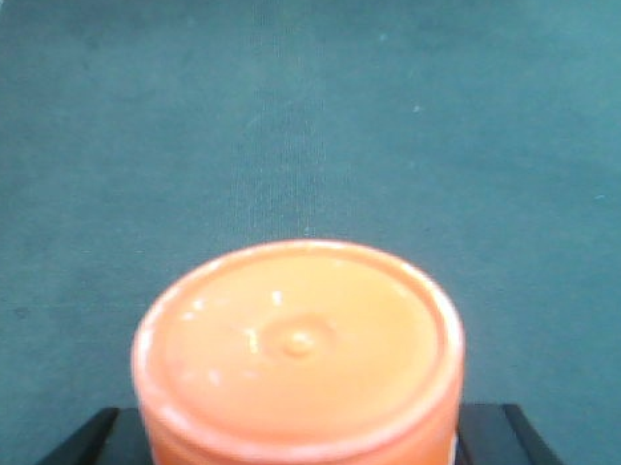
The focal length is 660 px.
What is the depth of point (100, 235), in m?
0.49
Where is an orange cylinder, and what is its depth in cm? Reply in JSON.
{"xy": [298, 364], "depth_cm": 8.6}
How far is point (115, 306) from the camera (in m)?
0.45
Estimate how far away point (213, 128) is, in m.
0.57
